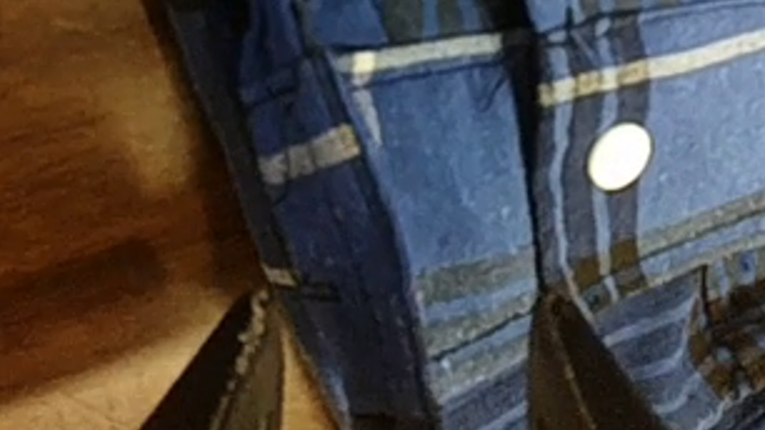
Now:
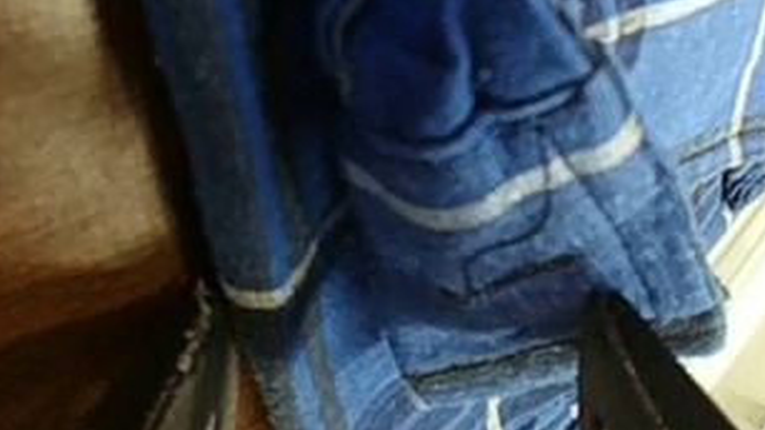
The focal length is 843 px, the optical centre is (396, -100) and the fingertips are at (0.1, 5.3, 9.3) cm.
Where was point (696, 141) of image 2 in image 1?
[755, 198]
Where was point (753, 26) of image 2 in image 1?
out of view
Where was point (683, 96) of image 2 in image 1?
[719, 148]
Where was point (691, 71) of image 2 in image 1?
[721, 124]
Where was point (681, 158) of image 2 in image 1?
[739, 215]
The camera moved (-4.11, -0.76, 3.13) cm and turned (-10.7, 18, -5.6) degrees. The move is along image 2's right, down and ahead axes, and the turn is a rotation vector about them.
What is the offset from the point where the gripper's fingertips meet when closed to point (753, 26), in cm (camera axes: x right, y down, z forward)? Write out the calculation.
In image 1: out of view, so can't triangulate
Depth by eye: about 15.0 cm
Right of the camera: about 6.8 cm
Down from the camera: about 2.4 cm
Offset = (right, down, depth) - fingertips = (6.8, 2.4, 15.0) - (0.1, 5.3, 9.3) = (6.7, -2.9, 5.7) cm
Would the fingertips close on that exact spot? no
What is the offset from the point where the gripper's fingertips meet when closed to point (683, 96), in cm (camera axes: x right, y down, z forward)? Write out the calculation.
In image 1: (719, 148)
Lens distortion: large, but it has little effect on this depth
Without the rotation = (719, 148) rotated by (10.7, -18, 5.6) degrees = (418, -12)
Shift in x = 418 - 683 = -265 px
Pixels from centre = 418 - 396 = 22 px
Depth = (focal length * move right - pixels from centre * move ahead) / shift = (843 * (-4.11) - 22 * 3.13) / (-265) = (-3464.73 - 68.86) / (-265) = -3533.59 / (-265) = 13.3 cm
Right of the camera: about 4.8 cm
Down from the camera: about 3.3 cm
Offset = (right, down, depth) - fingertips = (4.8, 3.3, 13.3) - (0.1, 5.3, 9.3) = (4.7, -2.0, 4.0) cm
Would the fingertips close on that exact spot? no
